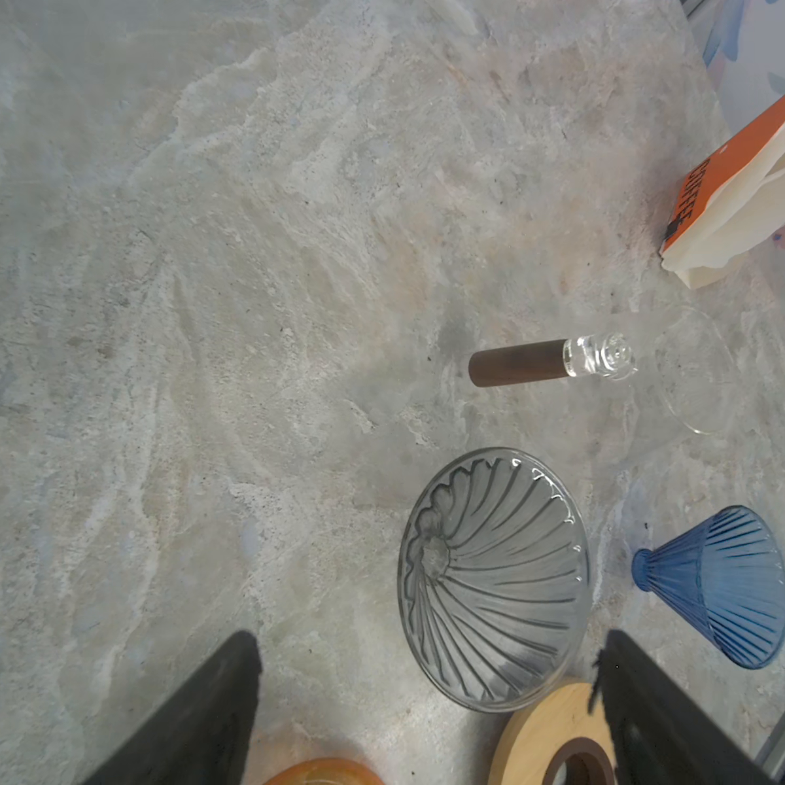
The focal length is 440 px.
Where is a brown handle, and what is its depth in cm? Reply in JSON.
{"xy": [521, 364], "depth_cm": 25.9}
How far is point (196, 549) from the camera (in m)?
0.226
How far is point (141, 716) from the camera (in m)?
0.205
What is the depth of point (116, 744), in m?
0.199
